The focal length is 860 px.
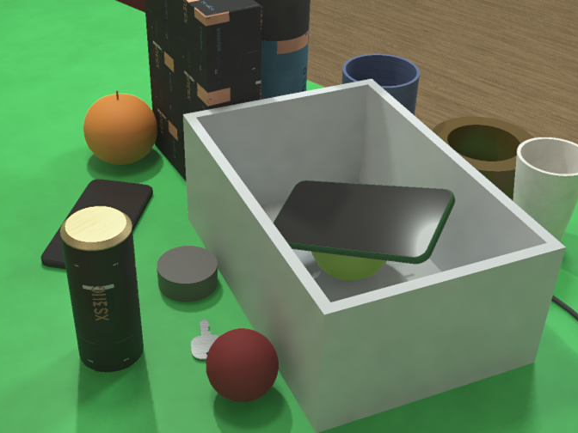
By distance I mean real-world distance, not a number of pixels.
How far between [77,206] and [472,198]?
0.394 m

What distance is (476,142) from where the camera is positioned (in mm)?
962

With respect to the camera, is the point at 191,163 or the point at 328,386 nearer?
the point at 328,386

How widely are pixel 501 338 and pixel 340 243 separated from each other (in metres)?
0.148

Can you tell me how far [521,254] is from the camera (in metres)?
0.644

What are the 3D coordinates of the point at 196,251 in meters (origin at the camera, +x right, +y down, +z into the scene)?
(-0.085, 0.032, 0.795)

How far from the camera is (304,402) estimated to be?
663 mm

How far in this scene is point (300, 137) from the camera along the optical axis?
86.4cm

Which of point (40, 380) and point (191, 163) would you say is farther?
point (191, 163)

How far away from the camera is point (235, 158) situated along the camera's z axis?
0.845 meters

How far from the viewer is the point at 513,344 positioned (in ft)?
2.281

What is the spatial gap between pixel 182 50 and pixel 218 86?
0.058m

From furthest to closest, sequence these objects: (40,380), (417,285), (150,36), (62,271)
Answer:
1. (150,36)
2. (62,271)
3. (40,380)
4. (417,285)

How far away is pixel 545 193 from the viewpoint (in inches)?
31.39

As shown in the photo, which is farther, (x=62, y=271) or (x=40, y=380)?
(x=62, y=271)

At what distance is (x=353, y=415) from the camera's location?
65.9 centimetres

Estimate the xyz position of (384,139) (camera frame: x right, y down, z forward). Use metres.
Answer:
(0.094, -0.076, 0.856)

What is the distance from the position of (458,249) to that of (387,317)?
18.7cm

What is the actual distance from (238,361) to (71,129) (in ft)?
1.581

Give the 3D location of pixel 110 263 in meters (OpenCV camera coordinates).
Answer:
(-0.131, 0.034, 0.628)

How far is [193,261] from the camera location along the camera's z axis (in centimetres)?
78.2

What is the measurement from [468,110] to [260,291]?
85.70 inches

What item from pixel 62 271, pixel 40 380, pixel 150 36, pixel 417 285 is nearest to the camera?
pixel 417 285
